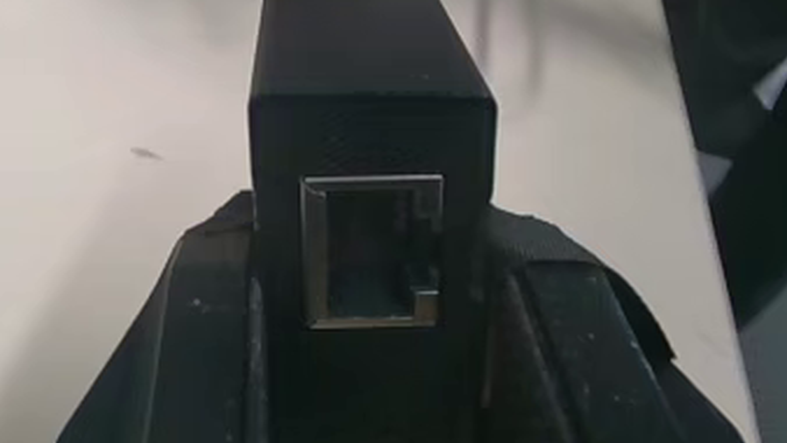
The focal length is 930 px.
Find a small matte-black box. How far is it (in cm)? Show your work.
Position in the image: (366, 218)
Edges: (264, 293), (480, 293)
Size in pixels = 480 - 264 = 216 px
True size ≈ 1.8 cm
Depth = focal length · true size / size in pixels = 930 · 1.8 / 216 = 7.8 cm
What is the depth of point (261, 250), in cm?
7.7
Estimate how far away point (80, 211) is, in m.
0.201
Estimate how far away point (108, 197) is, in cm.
20.7
